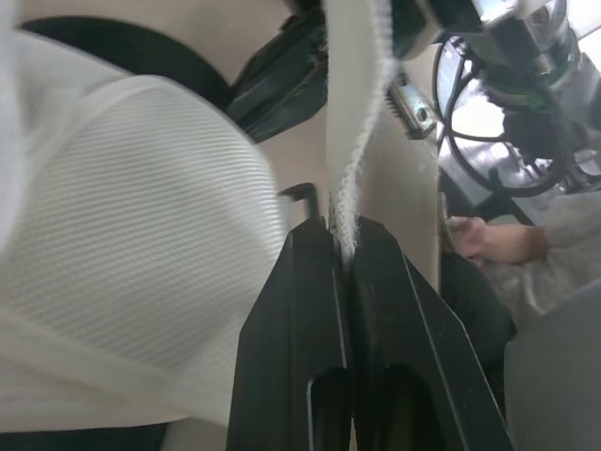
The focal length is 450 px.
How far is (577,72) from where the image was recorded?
0.316 metres

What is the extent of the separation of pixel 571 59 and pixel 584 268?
0.767 meters

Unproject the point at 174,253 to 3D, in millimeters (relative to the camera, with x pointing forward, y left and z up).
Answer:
(103, 29, -6)

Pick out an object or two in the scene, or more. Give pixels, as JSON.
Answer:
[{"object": "white woven strap", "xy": [351, 90]}]

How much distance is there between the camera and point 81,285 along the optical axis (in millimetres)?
91

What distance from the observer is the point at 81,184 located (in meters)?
0.099

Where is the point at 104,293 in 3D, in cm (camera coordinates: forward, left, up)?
(9.3, 4.1, -1.4)

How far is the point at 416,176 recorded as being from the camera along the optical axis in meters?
0.368

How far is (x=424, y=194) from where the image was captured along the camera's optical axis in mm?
367

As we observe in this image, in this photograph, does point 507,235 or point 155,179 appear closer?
point 155,179

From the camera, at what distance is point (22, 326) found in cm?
8.3

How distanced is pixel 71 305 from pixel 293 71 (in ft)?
0.386

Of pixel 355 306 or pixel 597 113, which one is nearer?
pixel 355 306

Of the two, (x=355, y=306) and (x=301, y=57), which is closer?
(x=355, y=306)

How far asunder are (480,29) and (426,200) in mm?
248

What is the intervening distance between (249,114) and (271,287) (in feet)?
0.385

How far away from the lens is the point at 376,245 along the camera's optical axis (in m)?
0.074

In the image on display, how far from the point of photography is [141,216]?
101mm
